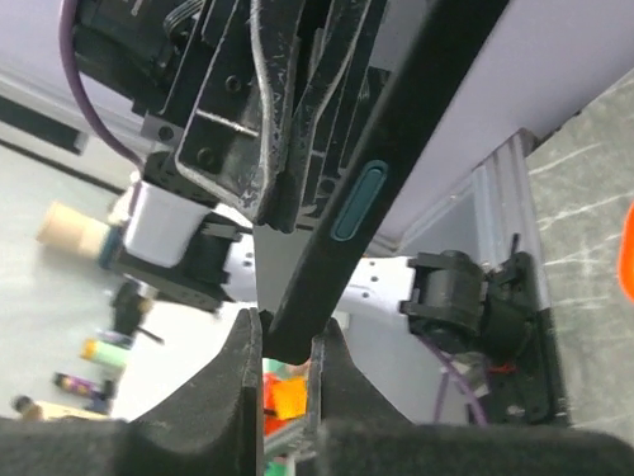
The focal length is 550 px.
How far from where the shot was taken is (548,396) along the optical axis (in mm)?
519

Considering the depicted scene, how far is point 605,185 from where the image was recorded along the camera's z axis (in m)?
0.576

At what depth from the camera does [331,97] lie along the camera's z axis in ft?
0.624

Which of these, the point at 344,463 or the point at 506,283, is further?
the point at 506,283

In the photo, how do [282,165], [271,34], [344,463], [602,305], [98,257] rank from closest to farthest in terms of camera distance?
[344,463] → [282,165] → [271,34] → [602,305] → [98,257]

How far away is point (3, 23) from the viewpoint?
695mm

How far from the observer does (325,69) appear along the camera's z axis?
19.5 cm

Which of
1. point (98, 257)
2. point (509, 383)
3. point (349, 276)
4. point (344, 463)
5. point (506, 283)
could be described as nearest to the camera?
point (344, 463)

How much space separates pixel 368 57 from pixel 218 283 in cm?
39.3

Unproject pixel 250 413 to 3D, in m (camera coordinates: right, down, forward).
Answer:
(-0.010, 0.027, 0.083)

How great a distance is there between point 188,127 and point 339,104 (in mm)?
62

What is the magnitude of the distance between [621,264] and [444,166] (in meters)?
0.371

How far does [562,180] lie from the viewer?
0.641m

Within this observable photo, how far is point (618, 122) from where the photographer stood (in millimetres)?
599

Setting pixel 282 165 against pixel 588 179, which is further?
pixel 588 179

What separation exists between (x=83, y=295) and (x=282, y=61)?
119.65 inches

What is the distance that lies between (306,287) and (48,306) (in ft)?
9.981

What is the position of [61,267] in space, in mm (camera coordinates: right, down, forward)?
(-1387, 159, 2970)

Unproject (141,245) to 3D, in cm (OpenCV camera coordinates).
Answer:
(-16.3, 0.7, 51.0)

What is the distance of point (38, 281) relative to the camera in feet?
9.395

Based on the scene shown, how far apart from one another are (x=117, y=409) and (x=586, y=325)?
7.884ft

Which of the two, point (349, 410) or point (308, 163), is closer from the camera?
point (349, 410)

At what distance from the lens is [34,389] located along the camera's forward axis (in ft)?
8.399
